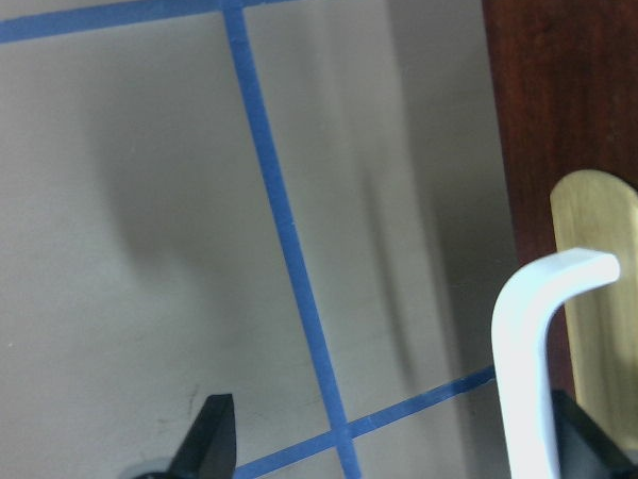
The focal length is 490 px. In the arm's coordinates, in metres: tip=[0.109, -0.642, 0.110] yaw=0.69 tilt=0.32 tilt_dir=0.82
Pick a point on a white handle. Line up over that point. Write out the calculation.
White handle: at (531, 373)
Going straight down, the gripper lands at: (302, 318)
Gap right in the image ≈ 0.027 m
Gap up in the image ≈ 0.020 m (as if seen from straight overhead; perspective puts the point's pixel below the landing spot)
Image right, in the arm's axes = (cos(yaw), sin(yaw)) = (cos(0.69), sin(0.69)) = (0.771, 0.637)
Image up, in the arm's axes = (-sin(yaw), cos(yaw)) = (-0.637, 0.771)
Move = gap right × image right + gap up × image up = 0.027 × (0.771, 0.637) + 0.020 × (-0.637, 0.771) = (0.008, 0.033) m
New position = tip + move = (0.109, -0.642) + (0.008, 0.033) = (0.117, -0.609) m
Distance to move = √(0.008² + 0.033²) = 0.034 m
Lined up before moving (within 0.02 m)? 0.034 ≥ 0.02, so no
